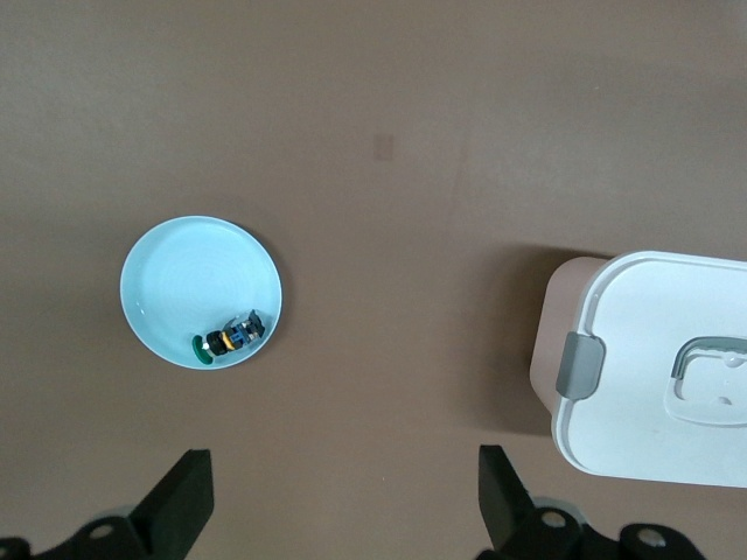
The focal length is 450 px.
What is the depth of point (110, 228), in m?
0.52
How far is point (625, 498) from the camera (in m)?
0.64
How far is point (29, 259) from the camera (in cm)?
52.4
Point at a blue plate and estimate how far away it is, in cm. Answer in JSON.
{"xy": [195, 273], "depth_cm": 54.0}
